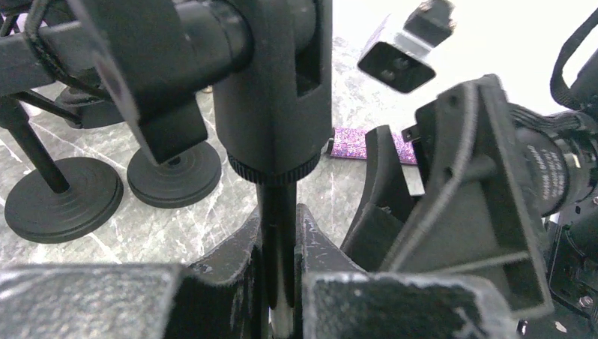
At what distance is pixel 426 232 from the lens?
136mm

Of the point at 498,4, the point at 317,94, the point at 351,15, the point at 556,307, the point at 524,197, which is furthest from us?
the point at 351,15

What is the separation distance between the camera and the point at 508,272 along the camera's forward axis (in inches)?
5.51

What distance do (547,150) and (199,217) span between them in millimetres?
328

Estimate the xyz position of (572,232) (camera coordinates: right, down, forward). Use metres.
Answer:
(0.341, 0.078, 0.399)

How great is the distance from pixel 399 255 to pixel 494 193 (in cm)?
5.0

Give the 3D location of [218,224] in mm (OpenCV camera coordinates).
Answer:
(-93, 63, 372)

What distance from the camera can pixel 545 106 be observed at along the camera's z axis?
1.956 ft

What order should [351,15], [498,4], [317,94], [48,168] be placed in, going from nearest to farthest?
[317,94]
[48,168]
[498,4]
[351,15]

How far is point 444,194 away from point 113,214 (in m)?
0.357

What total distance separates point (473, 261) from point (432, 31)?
0.122m

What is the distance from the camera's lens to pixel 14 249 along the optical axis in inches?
12.84

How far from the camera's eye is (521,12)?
54.1 centimetres

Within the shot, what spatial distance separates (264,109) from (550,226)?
49.4 cm

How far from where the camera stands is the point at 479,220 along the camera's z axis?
143mm

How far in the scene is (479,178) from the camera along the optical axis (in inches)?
5.53

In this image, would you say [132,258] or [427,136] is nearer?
[427,136]

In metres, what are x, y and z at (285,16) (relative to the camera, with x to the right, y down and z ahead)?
(-0.003, -0.029, 0.062)

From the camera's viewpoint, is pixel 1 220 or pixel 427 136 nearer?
pixel 427 136

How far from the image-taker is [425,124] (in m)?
0.185

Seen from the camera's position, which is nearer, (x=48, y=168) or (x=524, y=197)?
(x=524, y=197)

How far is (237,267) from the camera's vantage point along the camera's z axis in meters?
0.076

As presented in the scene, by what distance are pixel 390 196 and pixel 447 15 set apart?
0.356 ft
